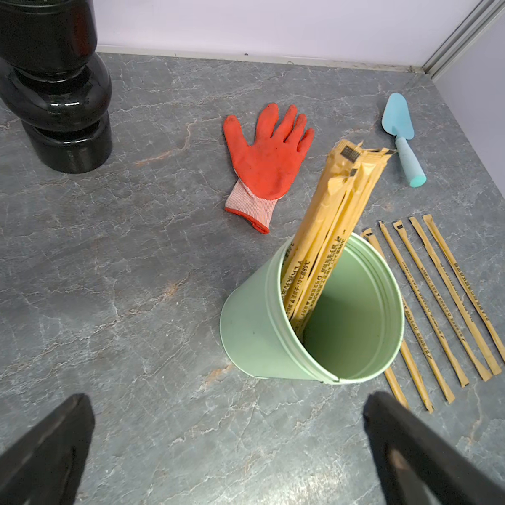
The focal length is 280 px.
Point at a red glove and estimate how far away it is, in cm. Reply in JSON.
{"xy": [266, 162], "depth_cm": 42.2}
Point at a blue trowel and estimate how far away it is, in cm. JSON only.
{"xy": [397, 125], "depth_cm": 54.0}
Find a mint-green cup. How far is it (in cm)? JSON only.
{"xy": [268, 349], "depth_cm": 21.5}
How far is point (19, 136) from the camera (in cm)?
34.9
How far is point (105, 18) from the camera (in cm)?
42.1
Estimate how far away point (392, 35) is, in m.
0.60
